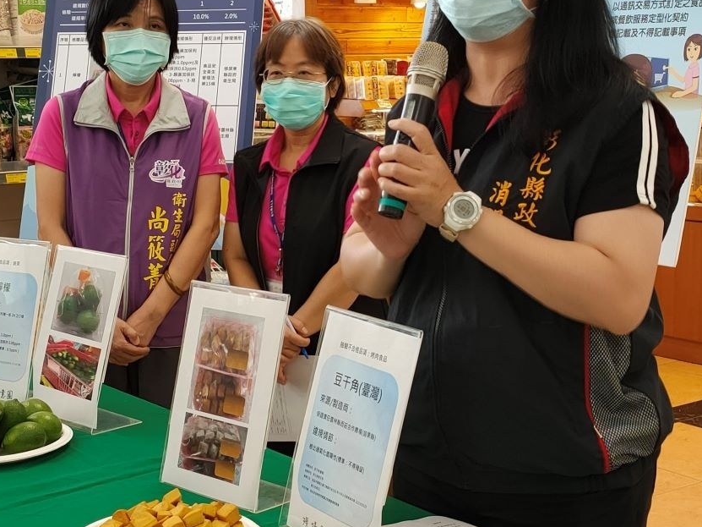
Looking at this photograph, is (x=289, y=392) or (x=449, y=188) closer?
(x=449, y=188)

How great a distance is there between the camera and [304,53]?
8.69ft

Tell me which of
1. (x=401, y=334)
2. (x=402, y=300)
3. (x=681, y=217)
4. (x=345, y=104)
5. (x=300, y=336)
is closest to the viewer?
(x=401, y=334)

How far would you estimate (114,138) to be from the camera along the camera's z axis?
2692 millimetres

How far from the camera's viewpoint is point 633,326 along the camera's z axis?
145 cm

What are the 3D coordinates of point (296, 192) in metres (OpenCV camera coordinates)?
(-0.13, -0.17, 2.56)

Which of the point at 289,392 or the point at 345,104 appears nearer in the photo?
the point at 289,392

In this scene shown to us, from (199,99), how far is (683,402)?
11.2ft

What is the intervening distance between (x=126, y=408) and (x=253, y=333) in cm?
68

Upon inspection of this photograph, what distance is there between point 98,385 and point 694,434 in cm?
353

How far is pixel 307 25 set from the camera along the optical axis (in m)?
2.66

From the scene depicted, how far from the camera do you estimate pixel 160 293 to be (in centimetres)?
268

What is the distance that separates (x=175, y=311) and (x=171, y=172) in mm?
355

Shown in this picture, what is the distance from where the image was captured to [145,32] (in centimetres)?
269

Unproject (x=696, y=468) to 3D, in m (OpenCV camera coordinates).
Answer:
(1.39, 0.82, 4.43)

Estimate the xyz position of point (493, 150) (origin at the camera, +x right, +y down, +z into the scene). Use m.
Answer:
(0.20, -0.16, 1.54)

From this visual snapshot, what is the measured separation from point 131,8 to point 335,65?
1.74ft

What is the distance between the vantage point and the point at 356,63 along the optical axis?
1005 centimetres

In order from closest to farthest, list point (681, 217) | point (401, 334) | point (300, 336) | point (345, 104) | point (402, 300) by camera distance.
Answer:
point (401, 334) < point (402, 300) < point (300, 336) < point (681, 217) < point (345, 104)

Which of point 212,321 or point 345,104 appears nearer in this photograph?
point 212,321

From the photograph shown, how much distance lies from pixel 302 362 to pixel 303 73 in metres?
0.75

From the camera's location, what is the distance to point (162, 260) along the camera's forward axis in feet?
9.06

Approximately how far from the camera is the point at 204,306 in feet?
5.56
